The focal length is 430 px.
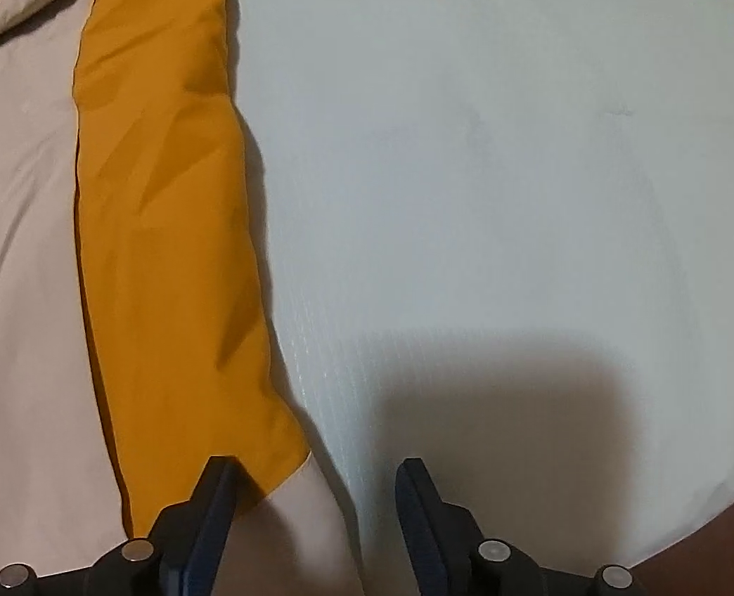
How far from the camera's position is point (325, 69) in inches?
6.31

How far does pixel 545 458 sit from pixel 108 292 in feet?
0.511

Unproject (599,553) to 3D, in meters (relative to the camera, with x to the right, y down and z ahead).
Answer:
(0.084, 0.083, 0.114)

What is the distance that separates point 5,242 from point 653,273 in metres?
0.266

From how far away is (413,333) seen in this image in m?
0.132

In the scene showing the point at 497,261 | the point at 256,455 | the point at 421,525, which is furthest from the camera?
the point at 497,261

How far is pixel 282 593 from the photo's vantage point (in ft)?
0.338

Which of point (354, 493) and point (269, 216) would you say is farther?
point (269, 216)

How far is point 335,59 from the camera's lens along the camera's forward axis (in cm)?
16.2

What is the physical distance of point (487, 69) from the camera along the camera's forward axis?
160 mm

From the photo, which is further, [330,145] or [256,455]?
[330,145]

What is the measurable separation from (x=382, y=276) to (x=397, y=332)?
18 millimetres

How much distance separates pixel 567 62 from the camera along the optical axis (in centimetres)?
16.3

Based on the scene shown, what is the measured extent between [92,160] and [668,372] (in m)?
0.234

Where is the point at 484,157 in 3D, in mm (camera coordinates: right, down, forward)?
(43, -51, 148)

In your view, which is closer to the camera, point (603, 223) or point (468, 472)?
point (468, 472)

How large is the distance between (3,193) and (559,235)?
239mm

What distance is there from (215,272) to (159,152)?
0.175 feet

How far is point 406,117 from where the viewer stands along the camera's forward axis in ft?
0.502

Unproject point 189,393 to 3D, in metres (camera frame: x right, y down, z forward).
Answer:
(-0.053, 0.028, 0.119)

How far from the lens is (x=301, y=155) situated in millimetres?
149

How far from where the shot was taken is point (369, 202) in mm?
143

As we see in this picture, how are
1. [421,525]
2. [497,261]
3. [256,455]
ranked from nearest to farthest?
[421,525] → [256,455] → [497,261]
